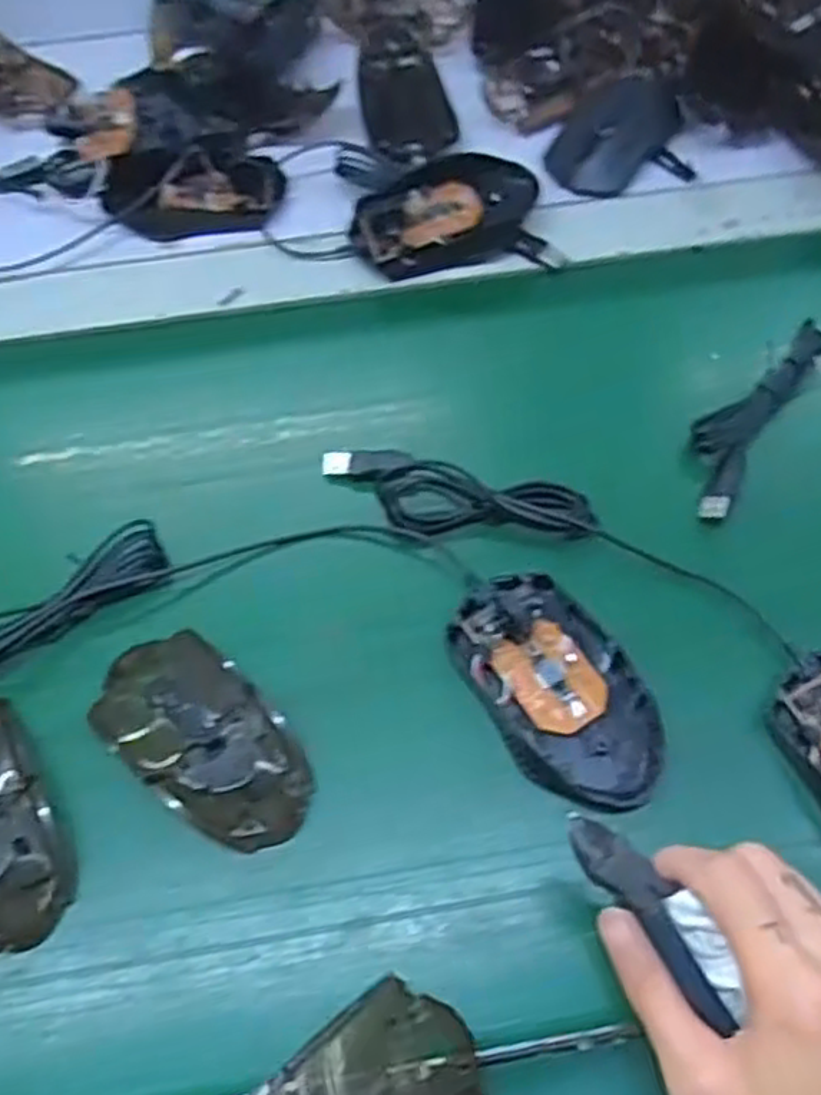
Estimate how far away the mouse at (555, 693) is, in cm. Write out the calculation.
Edge pixels: (490, 579), (636, 809)
True span ≈ 11.9 cm
Span in pixels = sqrt((636 - 490)^2 + (809 - 579)^2) = 272 px
Focal length ≈ 920 px
Distance = focal length * true span / span in pixels = 920 * 11.9 / 272 = 40.2 cm
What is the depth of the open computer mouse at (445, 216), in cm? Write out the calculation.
Edge pixels: (347, 232), (539, 195)
True span ≈ 11.7 cm
Span in pixels = sqrt((539 - 347)^2 + (232 - 195)^2) = 196 px
Distance = focal length * true span / span in pixels = 920 * 11.7 / 196 = 54.9 cm
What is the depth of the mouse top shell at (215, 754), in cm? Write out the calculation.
Edge pixels: (119, 655), (297, 833)
True span ≈ 10.8 cm
Span in pixels = sqrt((297 - 119)^2 + (833 - 655)^2) = 252 px
Distance = focal length * true span / span in pixels = 920 * 10.8 / 252 = 39.4 cm
